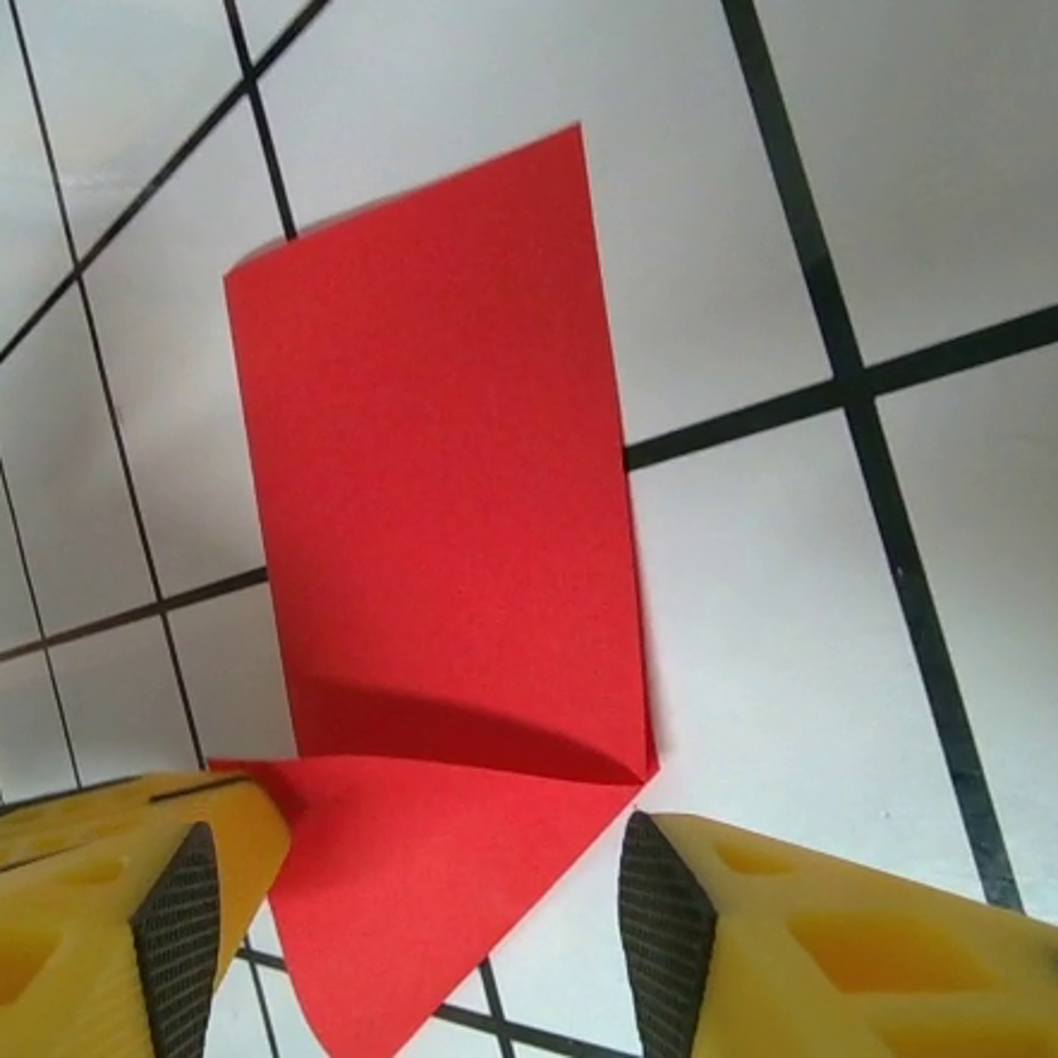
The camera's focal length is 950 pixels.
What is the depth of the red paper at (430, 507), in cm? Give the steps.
Real size ≈ 14.7 cm
Edge pixels: (400, 200), (475, 962)
Size in pixels = √((475 - 400)² + (962 - 200)²) = 766 px
Depth = focal length · real size / size in pixels = 950 · 14.7 / 766 = 18.2 cm
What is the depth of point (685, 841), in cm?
8.1
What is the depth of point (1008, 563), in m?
0.107
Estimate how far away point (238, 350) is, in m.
0.217
